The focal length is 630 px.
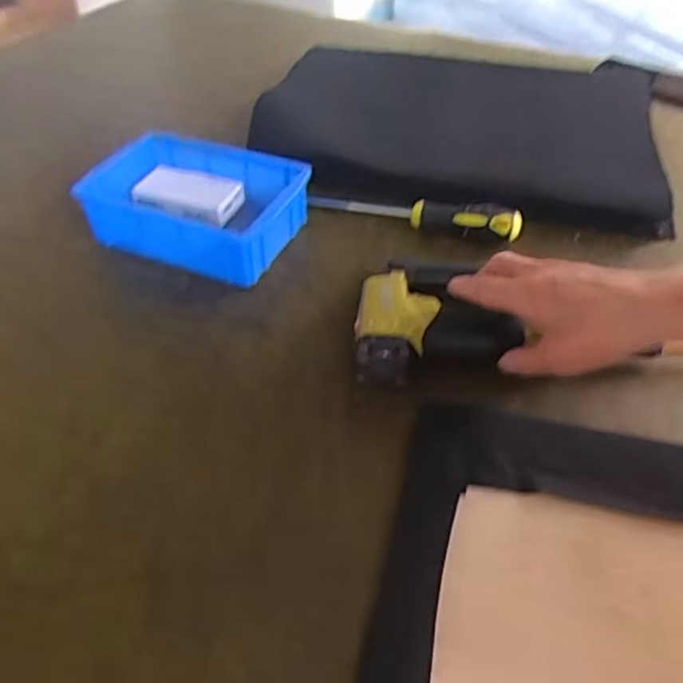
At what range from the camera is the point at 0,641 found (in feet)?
1.199

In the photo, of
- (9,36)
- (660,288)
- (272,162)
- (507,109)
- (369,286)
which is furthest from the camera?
(9,36)

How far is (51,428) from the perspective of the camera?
46.7 cm

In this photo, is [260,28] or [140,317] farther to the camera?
[260,28]

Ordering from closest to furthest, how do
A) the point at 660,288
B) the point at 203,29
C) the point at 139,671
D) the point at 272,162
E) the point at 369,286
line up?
1. the point at 139,671
2. the point at 660,288
3. the point at 369,286
4. the point at 272,162
5. the point at 203,29

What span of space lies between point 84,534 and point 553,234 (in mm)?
519

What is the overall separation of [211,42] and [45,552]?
872 millimetres

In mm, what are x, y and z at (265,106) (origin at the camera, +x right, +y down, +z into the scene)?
(-88, -271, 721)

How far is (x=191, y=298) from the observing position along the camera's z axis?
578 millimetres

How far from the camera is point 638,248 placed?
2.130 ft

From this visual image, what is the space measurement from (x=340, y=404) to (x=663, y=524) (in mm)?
240

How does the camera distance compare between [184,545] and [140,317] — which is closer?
[184,545]

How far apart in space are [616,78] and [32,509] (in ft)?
2.970

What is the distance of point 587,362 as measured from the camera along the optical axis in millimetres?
439

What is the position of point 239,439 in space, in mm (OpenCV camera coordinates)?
(-77, 74, 472)

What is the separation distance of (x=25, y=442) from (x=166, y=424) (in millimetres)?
99

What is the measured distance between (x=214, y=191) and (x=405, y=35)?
563 millimetres

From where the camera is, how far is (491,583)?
1.269 ft

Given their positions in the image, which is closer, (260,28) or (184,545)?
(184,545)

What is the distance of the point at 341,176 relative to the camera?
662 millimetres

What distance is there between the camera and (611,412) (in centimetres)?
49.3

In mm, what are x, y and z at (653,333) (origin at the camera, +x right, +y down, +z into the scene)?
(205, -6, 412)

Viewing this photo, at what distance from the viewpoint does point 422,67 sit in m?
0.869
